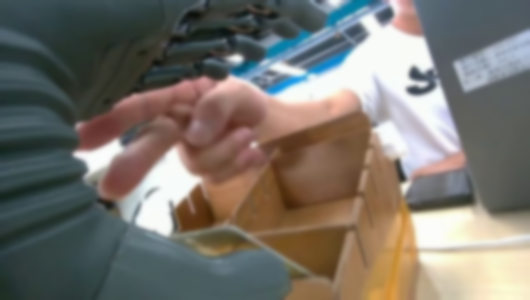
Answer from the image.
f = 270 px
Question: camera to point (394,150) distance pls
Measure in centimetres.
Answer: 17.5 centimetres

